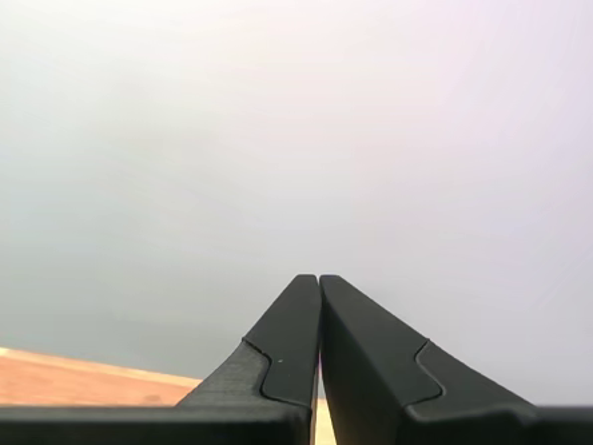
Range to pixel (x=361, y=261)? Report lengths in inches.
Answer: Approx. 41.6 in
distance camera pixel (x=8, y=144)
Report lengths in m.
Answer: Approx. 1.068 m
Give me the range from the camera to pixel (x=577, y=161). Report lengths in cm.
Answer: Approx. 96.7 cm
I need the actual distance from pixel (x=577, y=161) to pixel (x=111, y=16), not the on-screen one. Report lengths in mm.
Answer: Approx. 913 mm
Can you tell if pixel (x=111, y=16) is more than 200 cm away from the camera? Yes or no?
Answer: No
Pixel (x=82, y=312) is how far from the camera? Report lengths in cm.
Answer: Approx. 114.1 cm
